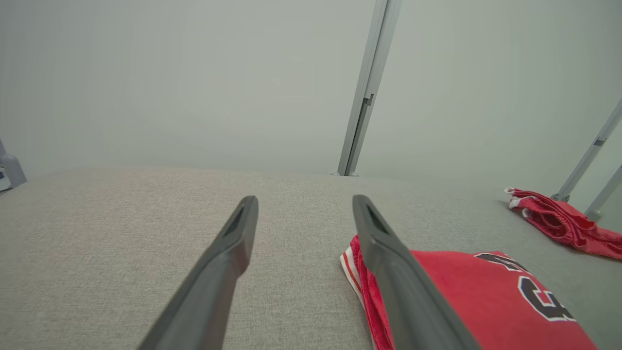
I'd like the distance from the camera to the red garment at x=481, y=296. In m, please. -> 0.21 meters
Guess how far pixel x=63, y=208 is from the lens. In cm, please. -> 29 centimeters
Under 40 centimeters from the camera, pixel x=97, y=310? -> Yes
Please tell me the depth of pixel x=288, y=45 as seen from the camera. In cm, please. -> 60 centimeters
